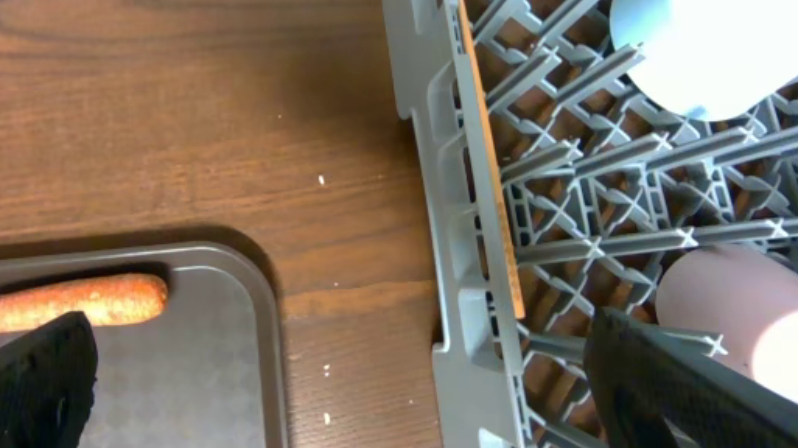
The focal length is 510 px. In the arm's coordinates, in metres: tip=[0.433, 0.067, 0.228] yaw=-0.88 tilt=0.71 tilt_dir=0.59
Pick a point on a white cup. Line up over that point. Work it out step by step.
White cup: pixel (717, 7)
Spot straight below the gripper: (297, 324)
Gap right in the picture ≈ 0.234 m
Gap up in the picture ≈ 0.178 m
Picture right, in the arm's axes = (cos(yaw), sin(yaw)) = (cos(-0.88), sin(-0.88)) = (0.637, -0.771)
Picture up, in the arm's axes = (-sin(yaw), cos(yaw)) = (0.771, 0.637)
Move = gap right * picture right + gap up * picture up = 0.234 * (0.637, -0.771) + 0.178 * (0.771, 0.637) = (0.286, -0.067) m
Goal = tip + move = (0.433, 0.067) + (0.286, -0.067) = (0.719, 0.000) m
Distance to move = sqrt(0.286^2 + (-0.067)^2) = 0.294 m
Lined up to begin with (within 0.02 m)? 0.294 >= 0.02, so no
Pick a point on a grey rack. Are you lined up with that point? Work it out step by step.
Grey rack: pixel (638, 184)
Spot straight below the gripper: (297, 324)
Gap right in the picture ≈ 0.231 m
Gap up in the picture ≈ 0.094 m
Picture right, in the arm's axes = (cos(yaw), sin(yaw)) = (cos(-0.88), sin(-0.88)) = (0.637, -0.771)
Picture up, in the arm's axes = (-sin(yaw), cos(yaw)) = (0.771, 0.637)
Move = gap right * picture right + gap up * picture up = 0.231 * (0.637, -0.771) + 0.094 * (0.771, 0.637) = (0.220, -0.118) m
Goal = tip + move = (0.433, 0.067) + (0.220, -0.118) = (0.653, -0.051) m
Distance to move = sqrt(0.220^2 + (-0.118)^2) = 0.250 m
Lined up (within 0.02 m)? 0.250 >= 0.02, so no
